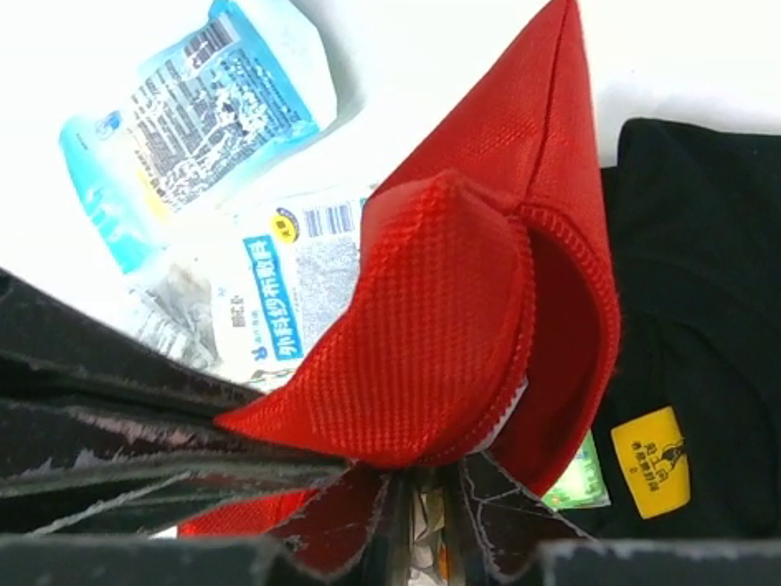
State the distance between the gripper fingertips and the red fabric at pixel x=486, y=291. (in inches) 2.6
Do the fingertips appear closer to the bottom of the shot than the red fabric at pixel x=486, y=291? yes
